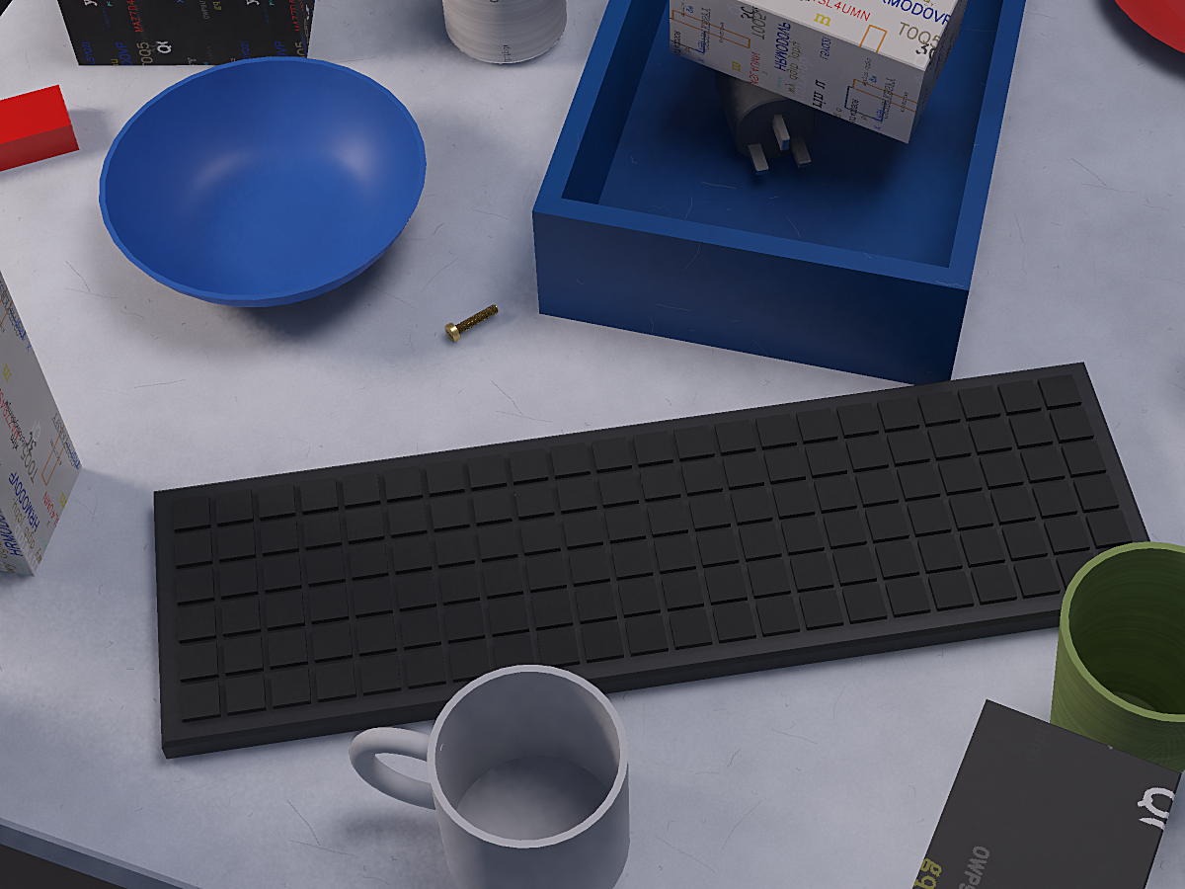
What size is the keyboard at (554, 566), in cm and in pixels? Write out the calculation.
Physical size ≈ 43.2 cm
Edge pixels: (158, 625), (1127, 481)
Apparent size = √((1127 - 158)² + (625 - 481)²) = 980 px
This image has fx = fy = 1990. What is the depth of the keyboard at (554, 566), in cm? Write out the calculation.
Depth = focal length · physical size / apparent size = 1990 · 43.2 / 980 = 87.7 cm
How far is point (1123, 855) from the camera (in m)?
0.635
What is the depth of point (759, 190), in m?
1.008
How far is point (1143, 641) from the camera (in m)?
0.812
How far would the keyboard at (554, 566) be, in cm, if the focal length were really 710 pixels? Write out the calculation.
Depth = focal length · physical size / apparent size = 710 · 43.2 / 980 = 31.3 cm
